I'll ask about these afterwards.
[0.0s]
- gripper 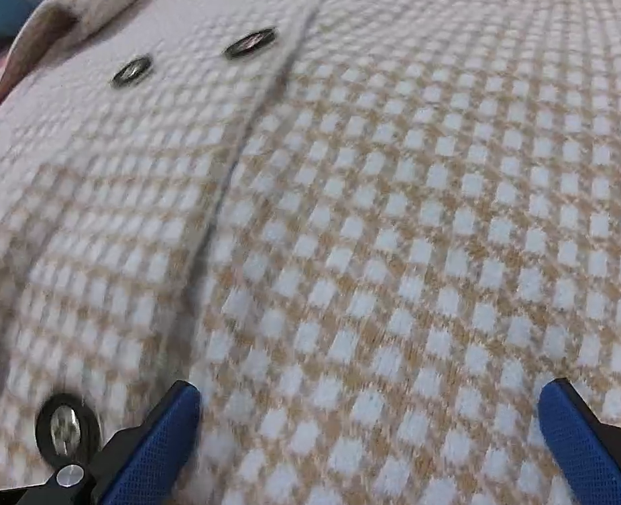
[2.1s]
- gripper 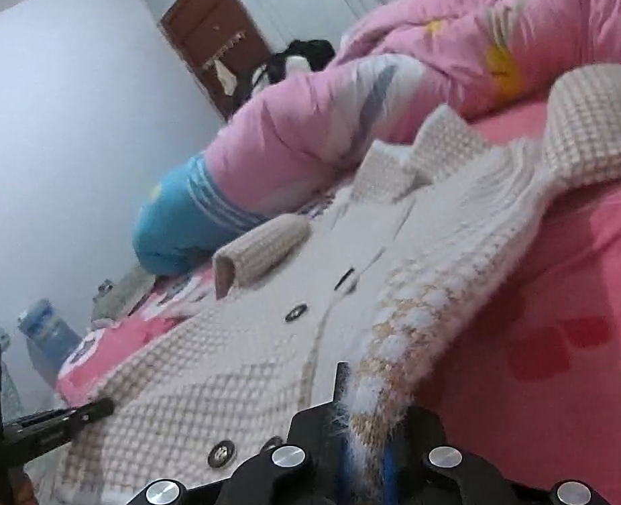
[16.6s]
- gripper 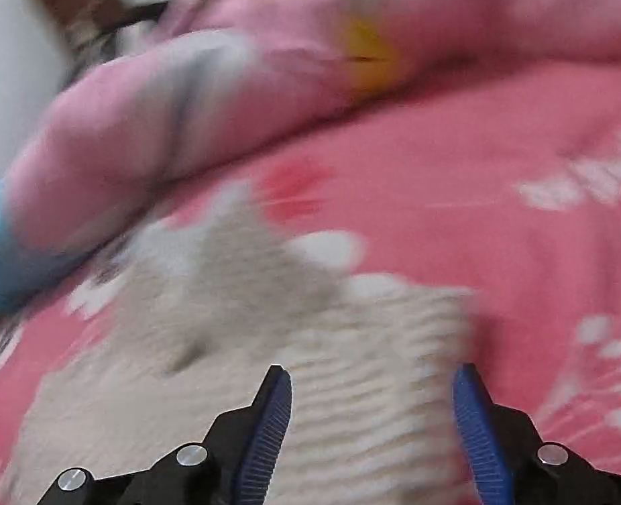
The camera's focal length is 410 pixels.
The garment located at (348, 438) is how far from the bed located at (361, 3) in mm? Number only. 441
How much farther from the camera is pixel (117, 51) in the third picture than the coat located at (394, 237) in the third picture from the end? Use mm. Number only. 846
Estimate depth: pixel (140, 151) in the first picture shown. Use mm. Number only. 151
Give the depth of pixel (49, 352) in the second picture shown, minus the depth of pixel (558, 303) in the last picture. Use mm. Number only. 1832
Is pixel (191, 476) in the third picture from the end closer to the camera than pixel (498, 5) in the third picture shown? yes
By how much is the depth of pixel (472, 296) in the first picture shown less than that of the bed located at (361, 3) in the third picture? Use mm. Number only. 313
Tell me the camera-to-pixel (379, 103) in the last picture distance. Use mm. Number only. 493
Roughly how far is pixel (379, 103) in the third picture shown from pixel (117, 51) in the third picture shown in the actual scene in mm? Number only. 864
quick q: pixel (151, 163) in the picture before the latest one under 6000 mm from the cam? yes
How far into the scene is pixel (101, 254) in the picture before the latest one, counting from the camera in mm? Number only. 2455
